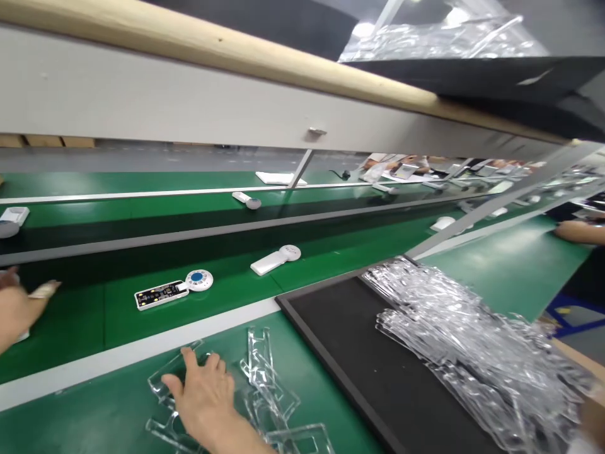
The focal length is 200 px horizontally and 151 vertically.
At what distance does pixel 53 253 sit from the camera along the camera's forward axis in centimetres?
30.0

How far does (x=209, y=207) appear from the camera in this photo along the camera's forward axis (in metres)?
0.76

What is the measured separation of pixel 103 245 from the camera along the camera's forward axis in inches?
14.70

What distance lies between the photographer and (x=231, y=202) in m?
0.83

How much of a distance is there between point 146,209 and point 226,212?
1.053 feet

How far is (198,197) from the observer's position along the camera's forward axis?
76.8 cm

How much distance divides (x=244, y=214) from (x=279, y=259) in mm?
373

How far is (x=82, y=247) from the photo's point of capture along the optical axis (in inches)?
13.48

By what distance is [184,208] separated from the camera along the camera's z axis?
0.69 meters

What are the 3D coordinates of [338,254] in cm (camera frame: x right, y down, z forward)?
(11.8, 12.9, 81.5)

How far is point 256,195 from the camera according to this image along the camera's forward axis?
3.654 feet

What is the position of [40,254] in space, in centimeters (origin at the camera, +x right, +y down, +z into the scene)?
(-60.3, 9.2, 28.4)

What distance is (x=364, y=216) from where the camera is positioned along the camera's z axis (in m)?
1.22

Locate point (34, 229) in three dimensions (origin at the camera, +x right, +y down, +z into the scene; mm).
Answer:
(-759, 14, 341)
